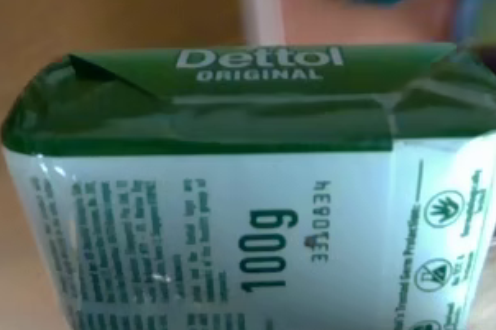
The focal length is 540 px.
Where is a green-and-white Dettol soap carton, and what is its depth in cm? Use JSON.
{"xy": [263, 186], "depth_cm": 5.6}
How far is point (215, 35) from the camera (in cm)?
29.3
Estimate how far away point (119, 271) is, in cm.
6.2
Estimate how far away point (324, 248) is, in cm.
6.1
